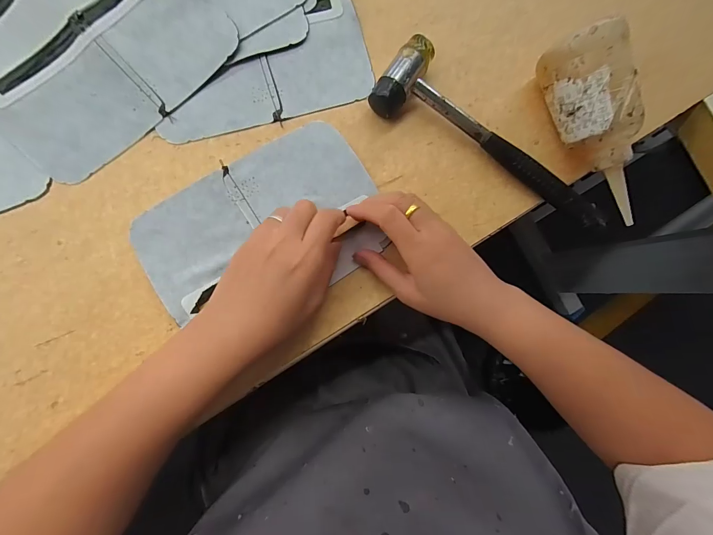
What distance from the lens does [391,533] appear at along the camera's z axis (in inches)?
6.13

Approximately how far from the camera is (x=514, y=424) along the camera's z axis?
215mm

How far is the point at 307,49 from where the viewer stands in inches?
11.53

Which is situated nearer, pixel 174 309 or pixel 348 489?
pixel 348 489

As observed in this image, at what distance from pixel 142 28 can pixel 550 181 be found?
37.0cm

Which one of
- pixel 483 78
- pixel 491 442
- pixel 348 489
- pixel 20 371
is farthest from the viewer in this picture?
pixel 483 78

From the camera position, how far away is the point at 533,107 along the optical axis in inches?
12.32

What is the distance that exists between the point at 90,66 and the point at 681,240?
2.580 feet

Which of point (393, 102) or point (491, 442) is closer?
point (491, 442)

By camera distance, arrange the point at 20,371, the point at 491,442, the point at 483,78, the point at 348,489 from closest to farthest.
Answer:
the point at 348,489, the point at 491,442, the point at 20,371, the point at 483,78

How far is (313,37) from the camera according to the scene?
293 mm

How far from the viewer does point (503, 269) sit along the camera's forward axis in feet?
3.713

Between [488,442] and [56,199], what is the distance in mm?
370

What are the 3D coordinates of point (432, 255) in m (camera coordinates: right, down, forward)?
(0.055, -0.009, 0.235)

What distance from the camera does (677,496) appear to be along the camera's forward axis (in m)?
0.189

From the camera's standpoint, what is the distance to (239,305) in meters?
0.213

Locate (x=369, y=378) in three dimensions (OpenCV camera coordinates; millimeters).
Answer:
(14, 124, 365)

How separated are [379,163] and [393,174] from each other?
16 mm

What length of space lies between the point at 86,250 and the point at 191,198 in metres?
0.091

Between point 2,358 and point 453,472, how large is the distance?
1.098 feet

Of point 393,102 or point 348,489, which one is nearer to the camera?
point 348,489

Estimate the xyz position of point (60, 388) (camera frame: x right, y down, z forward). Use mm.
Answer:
(-229, 94, 252)

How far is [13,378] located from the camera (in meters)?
0.248
